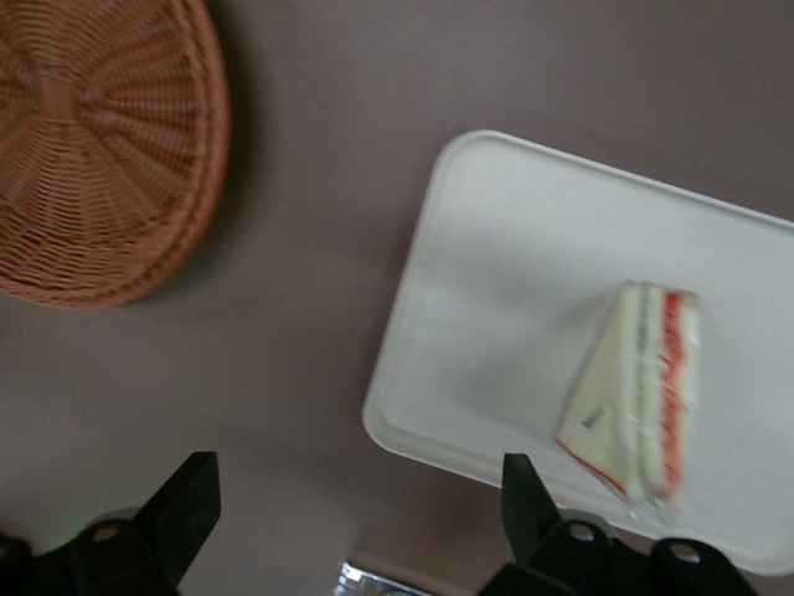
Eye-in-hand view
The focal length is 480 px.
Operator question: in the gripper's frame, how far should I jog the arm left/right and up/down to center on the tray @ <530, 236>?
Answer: Right: 10.6 cm and up: 7.0 cm.
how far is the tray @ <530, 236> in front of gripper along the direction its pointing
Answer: 19.2 cm.
